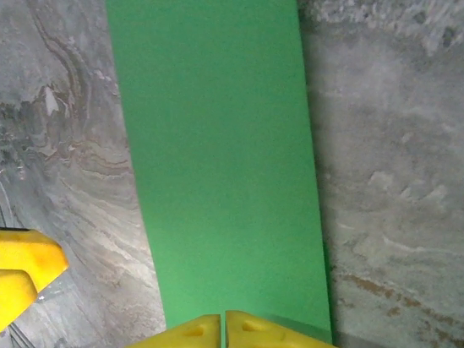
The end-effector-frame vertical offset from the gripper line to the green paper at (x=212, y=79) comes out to 2.5 in up.
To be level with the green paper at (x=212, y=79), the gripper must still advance 1.8 in.
